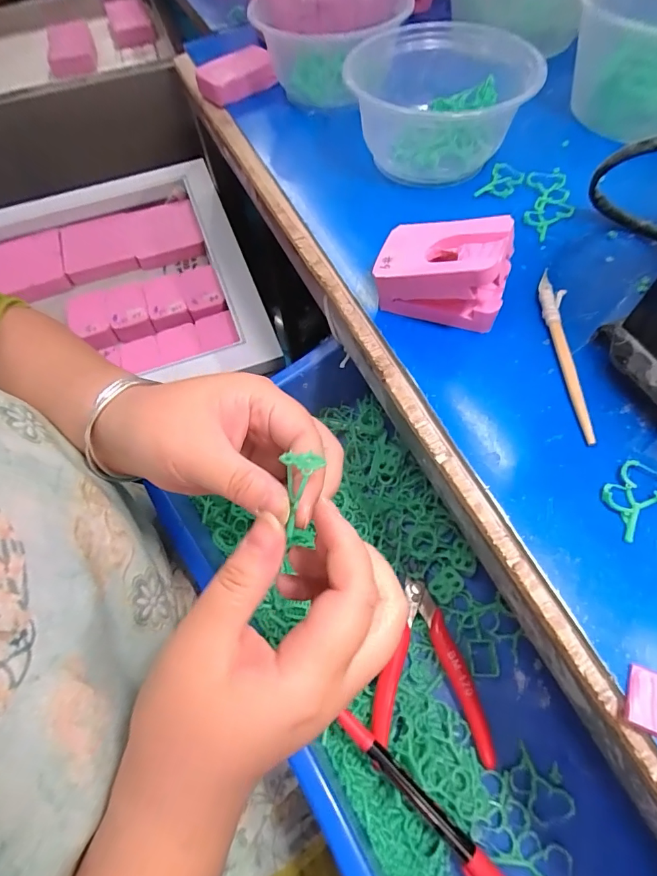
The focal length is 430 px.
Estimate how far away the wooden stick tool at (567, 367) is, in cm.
25.0
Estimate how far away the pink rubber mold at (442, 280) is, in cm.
25.5
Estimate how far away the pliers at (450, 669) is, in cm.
28.9
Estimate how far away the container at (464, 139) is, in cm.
32.5
